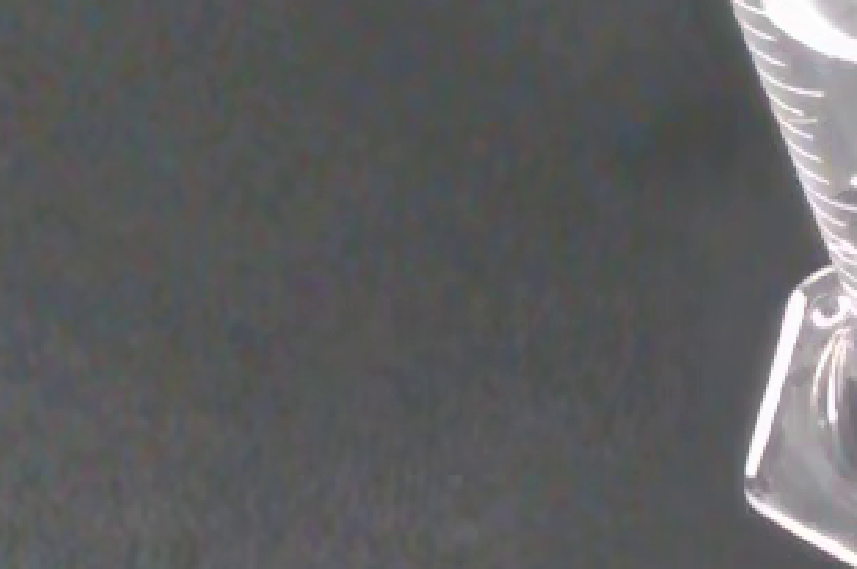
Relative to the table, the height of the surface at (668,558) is 0.000 m.
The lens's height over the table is 0.268 m.
